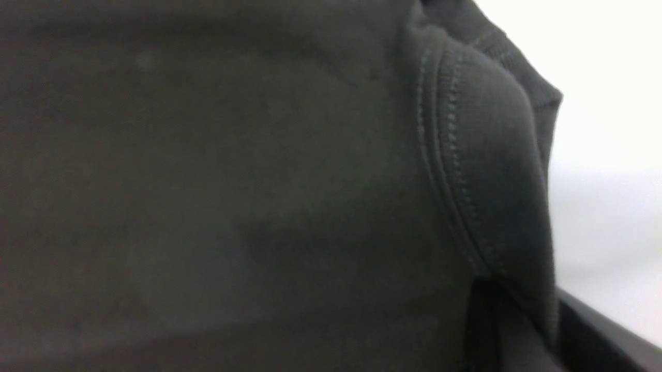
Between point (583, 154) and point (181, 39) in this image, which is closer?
point (583, 154)

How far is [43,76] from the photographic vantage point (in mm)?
154

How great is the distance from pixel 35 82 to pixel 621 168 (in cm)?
17.9

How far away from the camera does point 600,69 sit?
11.9 centimetres

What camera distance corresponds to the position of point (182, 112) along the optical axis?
15.1 cm

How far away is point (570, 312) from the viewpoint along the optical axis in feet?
0.273

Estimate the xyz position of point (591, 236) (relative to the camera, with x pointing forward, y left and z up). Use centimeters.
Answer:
(12.7, -6.8, -1.1)

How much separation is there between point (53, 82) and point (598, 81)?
0.538 ft

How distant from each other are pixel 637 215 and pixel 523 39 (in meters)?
0.055

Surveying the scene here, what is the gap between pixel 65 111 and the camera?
0.512ft

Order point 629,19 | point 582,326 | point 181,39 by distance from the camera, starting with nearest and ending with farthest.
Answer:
point 582,326 < point 629,19 < point 181,39

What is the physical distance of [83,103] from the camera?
15.5cm

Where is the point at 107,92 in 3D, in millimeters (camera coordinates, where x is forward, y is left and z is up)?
(154, 76, 33)

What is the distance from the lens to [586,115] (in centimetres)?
12.2

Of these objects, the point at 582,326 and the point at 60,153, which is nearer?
the point at 582,326

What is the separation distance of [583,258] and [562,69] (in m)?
0.051

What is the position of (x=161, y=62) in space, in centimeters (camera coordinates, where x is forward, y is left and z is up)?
(15.0, 5.7, 4.2)

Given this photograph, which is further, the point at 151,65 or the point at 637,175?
the point at 151,65

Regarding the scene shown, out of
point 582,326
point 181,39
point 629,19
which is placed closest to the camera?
point 582,326

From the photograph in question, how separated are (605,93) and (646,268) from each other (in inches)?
1.90

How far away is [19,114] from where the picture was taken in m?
0.157

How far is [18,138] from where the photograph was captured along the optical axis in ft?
0.519
